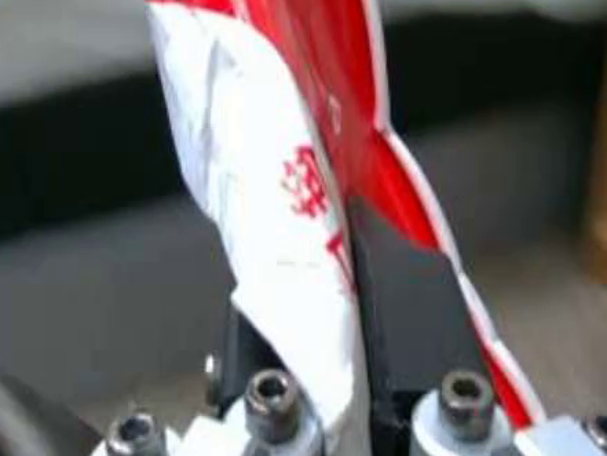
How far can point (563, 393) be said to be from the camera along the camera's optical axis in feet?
2.549

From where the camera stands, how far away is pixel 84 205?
727 mm

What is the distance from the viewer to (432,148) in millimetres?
818

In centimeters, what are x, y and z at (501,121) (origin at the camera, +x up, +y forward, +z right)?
(9.5, 83.8, 24.1)

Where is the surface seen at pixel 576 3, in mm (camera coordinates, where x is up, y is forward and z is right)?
(178, 735, 290)

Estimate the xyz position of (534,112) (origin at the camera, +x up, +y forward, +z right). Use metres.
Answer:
(0.105, 0.849, 0.285)

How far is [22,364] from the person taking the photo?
76.9 cm

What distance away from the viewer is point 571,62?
831 millimetres

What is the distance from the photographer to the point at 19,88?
0.630m

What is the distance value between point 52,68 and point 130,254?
18.7cm

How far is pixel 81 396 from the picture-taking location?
812 mm

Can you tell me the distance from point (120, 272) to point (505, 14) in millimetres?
483

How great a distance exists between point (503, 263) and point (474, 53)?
0.828ft

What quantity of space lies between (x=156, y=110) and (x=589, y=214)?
0.617 meters

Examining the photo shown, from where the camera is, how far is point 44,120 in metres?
0.673

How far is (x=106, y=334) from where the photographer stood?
30.52 inches
